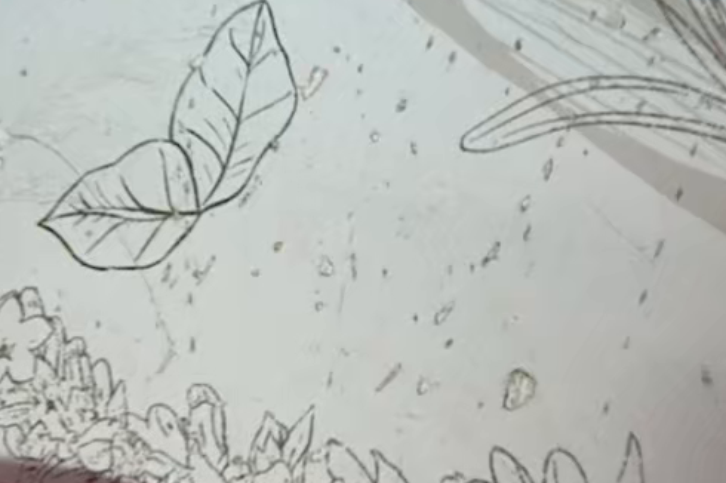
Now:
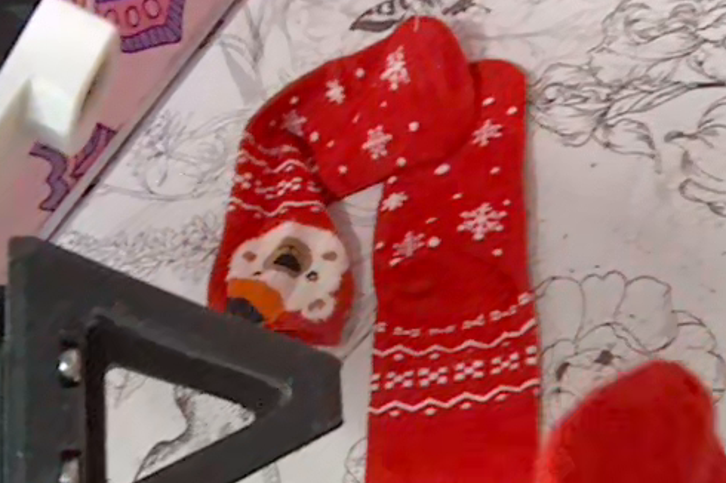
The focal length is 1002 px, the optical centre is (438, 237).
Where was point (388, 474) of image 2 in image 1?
out of view
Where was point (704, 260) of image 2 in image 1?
out of view
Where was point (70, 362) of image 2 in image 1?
out of view
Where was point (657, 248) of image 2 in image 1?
out of view
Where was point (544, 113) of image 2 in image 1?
out of view
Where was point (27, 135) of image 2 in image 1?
out of view
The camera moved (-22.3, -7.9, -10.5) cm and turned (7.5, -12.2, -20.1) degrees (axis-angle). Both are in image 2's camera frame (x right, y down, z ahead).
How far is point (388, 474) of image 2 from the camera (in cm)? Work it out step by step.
Same point in image 1: out of view, so can't triangulate
Estimated depth: about 42.8 cm
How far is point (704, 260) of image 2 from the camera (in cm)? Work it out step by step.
Same point in image 1: out of view, so can't triangulate
Estimated depth: about 42.4 cm
